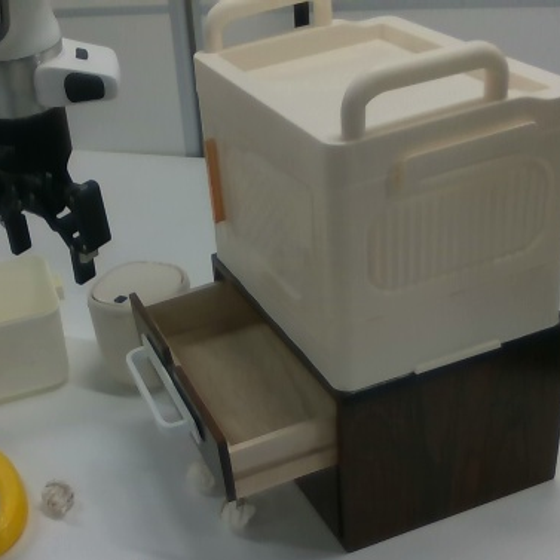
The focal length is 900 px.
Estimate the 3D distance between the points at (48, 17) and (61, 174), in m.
0.132
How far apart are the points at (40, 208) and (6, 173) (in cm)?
4.6
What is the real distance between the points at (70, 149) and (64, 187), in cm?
3.7
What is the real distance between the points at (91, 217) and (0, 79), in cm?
13.8
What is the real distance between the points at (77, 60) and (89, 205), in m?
0.121
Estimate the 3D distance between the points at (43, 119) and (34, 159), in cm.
3.4
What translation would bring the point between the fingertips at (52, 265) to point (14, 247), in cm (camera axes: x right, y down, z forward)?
-4.0, -1.9, 1.3
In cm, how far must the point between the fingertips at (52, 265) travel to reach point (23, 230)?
4.9
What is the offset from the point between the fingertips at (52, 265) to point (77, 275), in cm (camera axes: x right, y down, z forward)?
2.9, 1.4, -4.0
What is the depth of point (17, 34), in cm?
69.5
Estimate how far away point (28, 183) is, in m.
0.806
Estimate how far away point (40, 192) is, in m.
0.800
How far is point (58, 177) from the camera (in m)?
0.785
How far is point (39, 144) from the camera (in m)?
0.758
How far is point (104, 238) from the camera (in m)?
0.805
